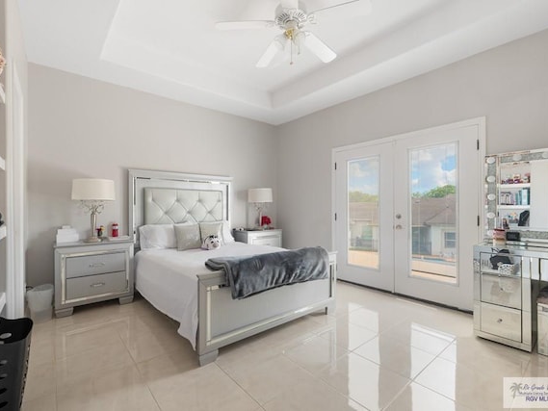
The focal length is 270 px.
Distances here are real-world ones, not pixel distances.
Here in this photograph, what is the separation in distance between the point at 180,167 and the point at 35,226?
182 cm

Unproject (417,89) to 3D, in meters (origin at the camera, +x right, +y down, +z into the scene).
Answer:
(1.72, -1.39, 3.35)

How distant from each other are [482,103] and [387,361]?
2692 millimetres

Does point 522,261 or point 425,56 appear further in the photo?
point 425,56

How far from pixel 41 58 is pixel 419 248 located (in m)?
4.80

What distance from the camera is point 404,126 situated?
11.4ft

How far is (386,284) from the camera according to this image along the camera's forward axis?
12.1 ft

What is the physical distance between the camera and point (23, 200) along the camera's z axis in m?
2.58

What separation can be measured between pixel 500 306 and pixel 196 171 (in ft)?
12.6

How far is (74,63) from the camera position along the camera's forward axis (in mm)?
2987

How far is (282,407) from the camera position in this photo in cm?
160

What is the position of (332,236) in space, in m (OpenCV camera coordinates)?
(0.91, 0.48, 4.30)

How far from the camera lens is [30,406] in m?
1.57

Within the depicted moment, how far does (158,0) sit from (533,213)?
387 centimetres

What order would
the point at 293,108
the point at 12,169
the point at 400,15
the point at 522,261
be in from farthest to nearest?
the point at 293,108 → the point at 400,15 → the point at 522,261 → the point at 12,169

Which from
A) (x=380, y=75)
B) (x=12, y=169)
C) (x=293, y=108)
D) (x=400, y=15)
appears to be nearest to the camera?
(x=12, y=169)

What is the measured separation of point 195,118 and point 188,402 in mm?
3651

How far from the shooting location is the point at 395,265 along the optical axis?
3.60m

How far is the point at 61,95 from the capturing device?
312cm

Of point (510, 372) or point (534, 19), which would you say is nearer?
point (510, 372)

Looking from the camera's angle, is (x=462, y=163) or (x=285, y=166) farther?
(x=285, y=166)

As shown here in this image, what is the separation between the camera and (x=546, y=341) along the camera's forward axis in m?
2.16

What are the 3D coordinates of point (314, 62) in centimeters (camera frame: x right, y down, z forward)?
(51, -183, 351)
